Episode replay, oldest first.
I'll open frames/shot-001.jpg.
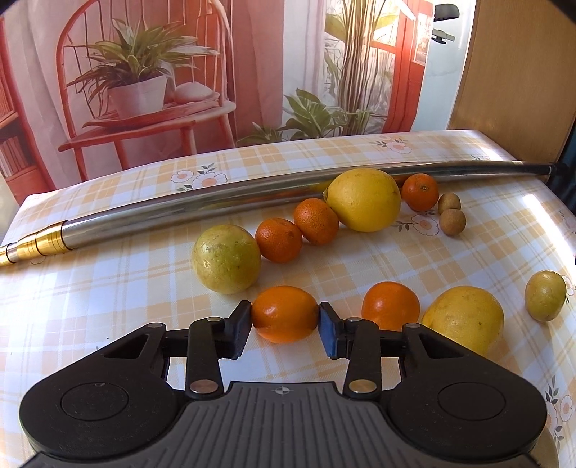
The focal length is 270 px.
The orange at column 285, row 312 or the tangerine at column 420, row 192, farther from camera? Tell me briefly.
The tangerine lies farther out.

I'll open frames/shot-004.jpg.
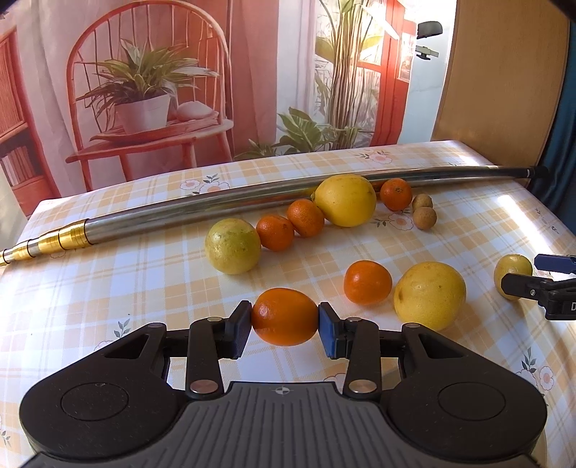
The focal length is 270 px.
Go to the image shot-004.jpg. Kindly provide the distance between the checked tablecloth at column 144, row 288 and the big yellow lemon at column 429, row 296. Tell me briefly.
~23.0cm

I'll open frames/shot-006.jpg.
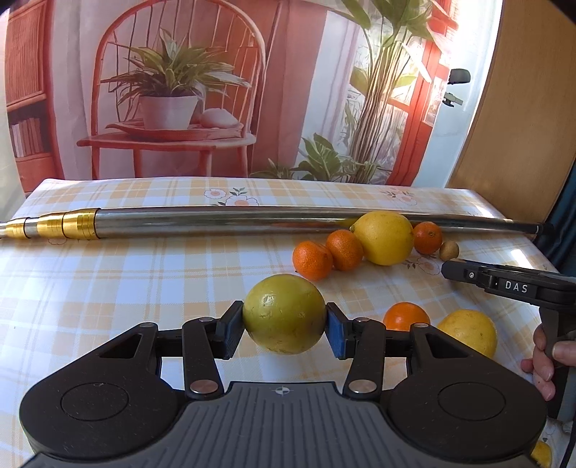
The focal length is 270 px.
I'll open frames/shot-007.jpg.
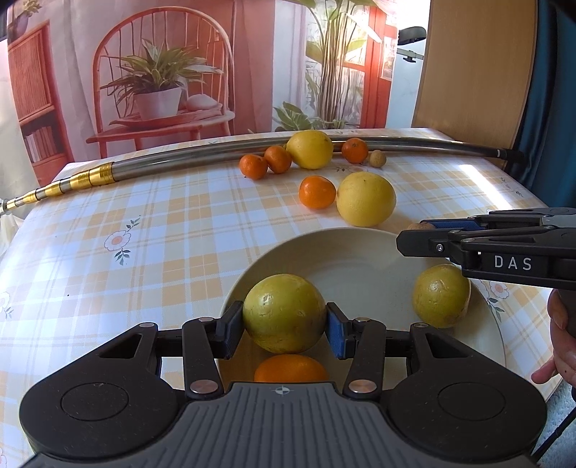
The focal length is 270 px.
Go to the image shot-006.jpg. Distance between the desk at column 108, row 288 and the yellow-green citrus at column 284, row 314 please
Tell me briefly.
They're about 15.6cm apart.

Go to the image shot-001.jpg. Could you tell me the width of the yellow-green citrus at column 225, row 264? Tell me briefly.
The yellow-green citrus at column 225, row 264: about 4.7cm.

